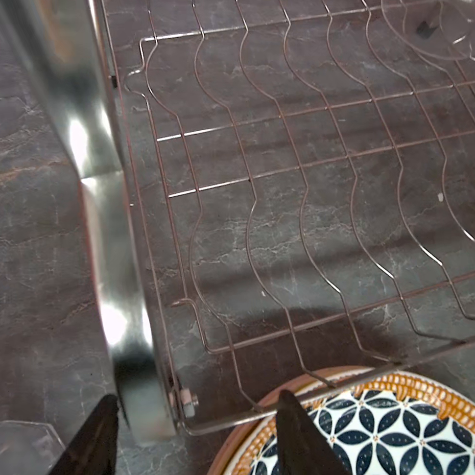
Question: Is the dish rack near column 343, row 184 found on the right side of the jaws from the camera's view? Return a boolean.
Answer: true

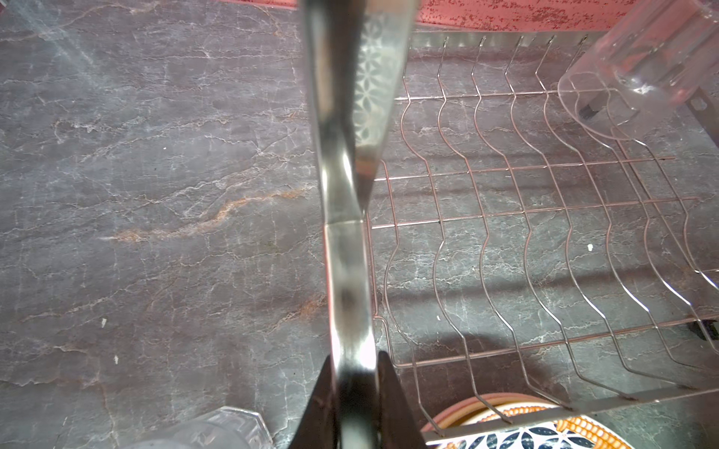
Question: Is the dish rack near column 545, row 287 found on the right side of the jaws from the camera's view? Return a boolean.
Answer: true

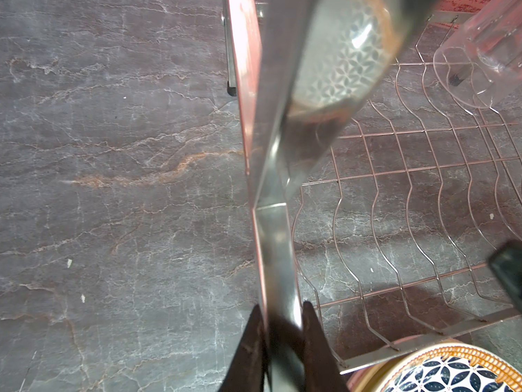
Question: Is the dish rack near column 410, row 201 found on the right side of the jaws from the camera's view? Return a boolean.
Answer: true

